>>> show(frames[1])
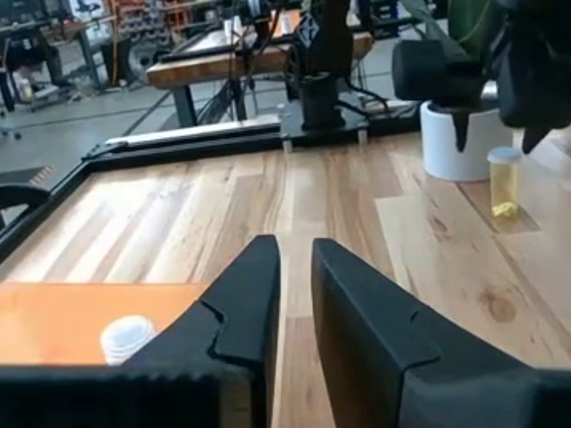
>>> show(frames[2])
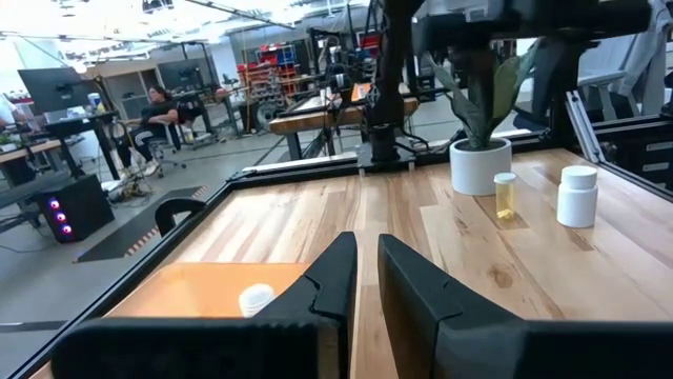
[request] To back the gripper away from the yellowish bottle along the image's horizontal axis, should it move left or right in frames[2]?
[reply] Left
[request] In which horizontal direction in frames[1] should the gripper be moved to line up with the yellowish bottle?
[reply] Right
